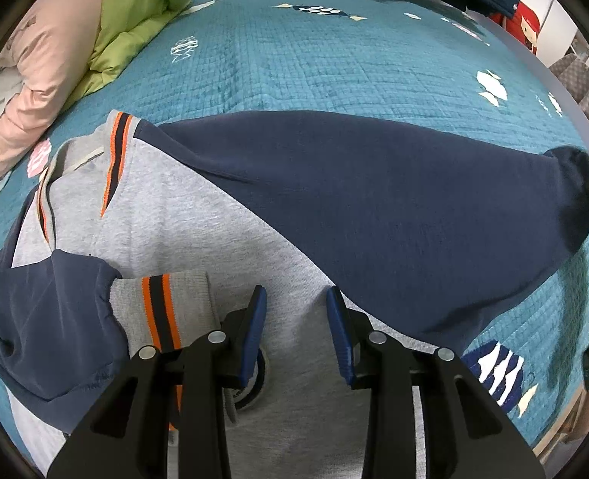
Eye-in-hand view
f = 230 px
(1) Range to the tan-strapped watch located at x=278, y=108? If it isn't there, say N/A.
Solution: N/A
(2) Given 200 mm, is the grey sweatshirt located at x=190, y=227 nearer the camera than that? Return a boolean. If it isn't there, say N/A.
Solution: True
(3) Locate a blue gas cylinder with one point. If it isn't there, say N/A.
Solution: N/A
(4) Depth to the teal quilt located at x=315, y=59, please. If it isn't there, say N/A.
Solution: Roughly 192 mm.
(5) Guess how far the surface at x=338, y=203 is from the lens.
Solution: Roughly 124 mm.
